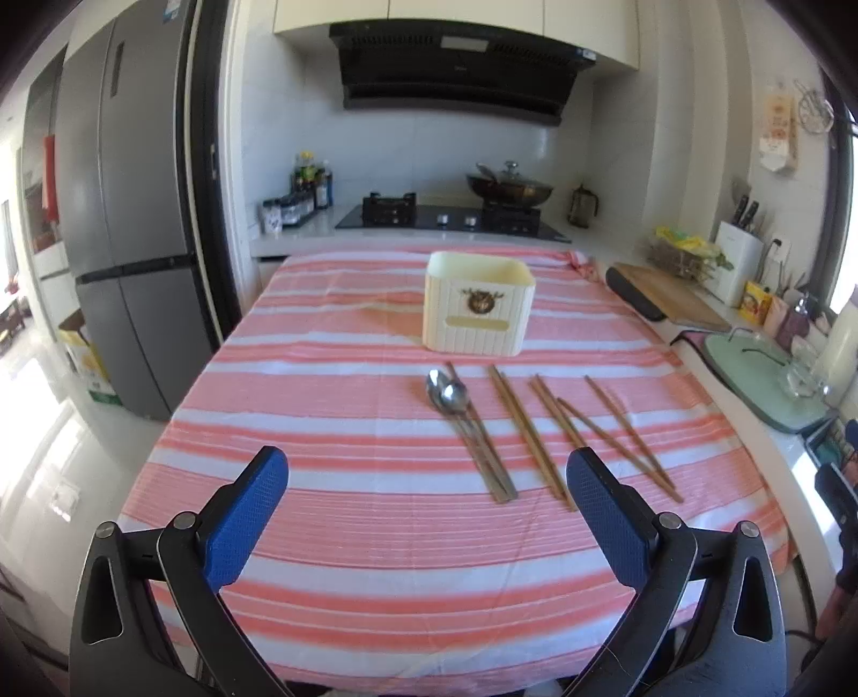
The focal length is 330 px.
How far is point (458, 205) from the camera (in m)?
1.35
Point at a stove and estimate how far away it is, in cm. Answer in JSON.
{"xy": [379, 211], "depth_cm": 103.5}
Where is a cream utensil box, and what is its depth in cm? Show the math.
Position in the image: (478, 301)
Edge pixels: (424, 299), (530, 309)
Size in the image = sqrt((530 - 424)^2 + (309 - 299)^2) = 106 px
Actual size: about 15.7 cm
Distance = focal length * actual size / size in the image = 330 * 15.7 / 106 = 48.9 cm
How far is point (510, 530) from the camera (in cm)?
27.8
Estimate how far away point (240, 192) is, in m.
0.74
